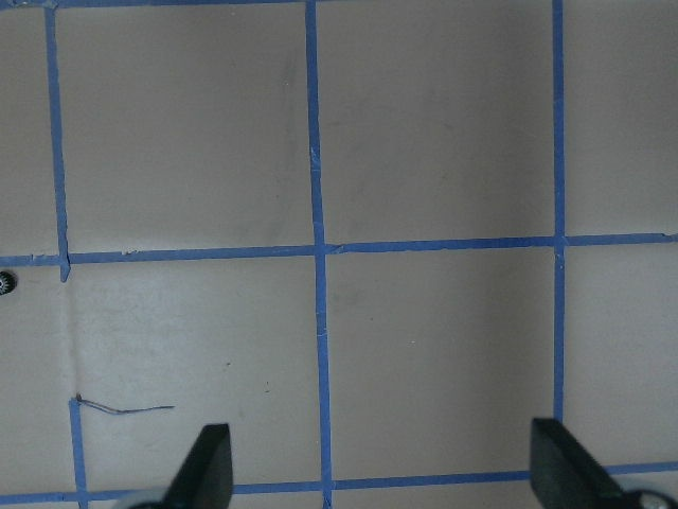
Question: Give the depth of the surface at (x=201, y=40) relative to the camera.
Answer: 46 centimetres

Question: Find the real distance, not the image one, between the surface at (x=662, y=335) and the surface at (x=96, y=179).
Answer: 58 centimetres

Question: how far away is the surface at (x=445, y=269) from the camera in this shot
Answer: 49 centimetres

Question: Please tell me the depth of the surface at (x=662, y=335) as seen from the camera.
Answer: 50 centimetres

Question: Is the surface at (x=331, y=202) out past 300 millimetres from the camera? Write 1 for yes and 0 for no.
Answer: 1

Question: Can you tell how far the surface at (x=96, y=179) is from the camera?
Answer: 47 centimetres

